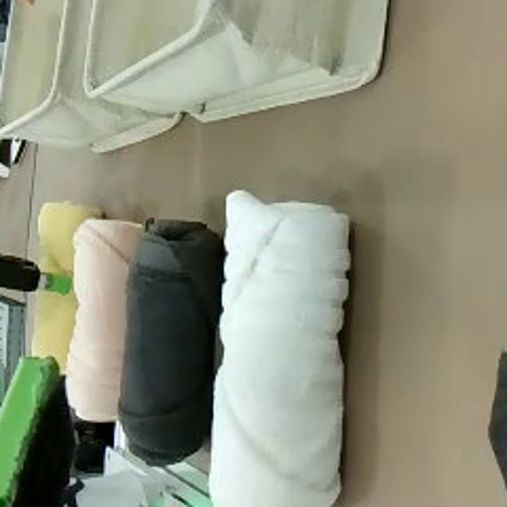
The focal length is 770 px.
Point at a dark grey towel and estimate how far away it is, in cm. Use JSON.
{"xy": [174, 296], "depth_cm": 61.3}
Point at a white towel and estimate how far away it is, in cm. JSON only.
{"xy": [282, 377], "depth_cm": 45.9}
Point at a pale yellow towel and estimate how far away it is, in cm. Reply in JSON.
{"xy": [55, 229], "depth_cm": 93.7}
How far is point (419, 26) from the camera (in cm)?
48.4
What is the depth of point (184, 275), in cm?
61.2
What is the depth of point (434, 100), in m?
0.463
